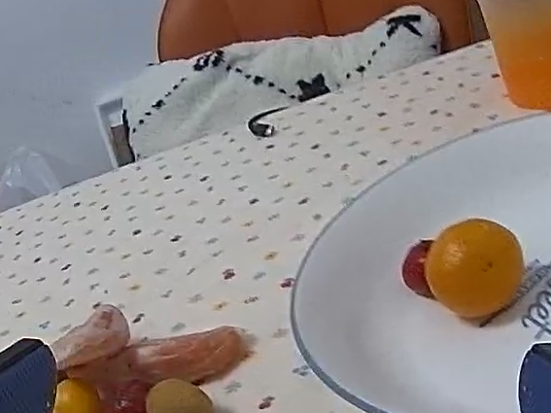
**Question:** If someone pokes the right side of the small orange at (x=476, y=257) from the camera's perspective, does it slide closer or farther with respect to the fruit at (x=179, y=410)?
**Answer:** Closer.

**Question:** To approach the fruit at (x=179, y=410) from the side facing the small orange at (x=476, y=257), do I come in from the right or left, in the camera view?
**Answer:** Right.

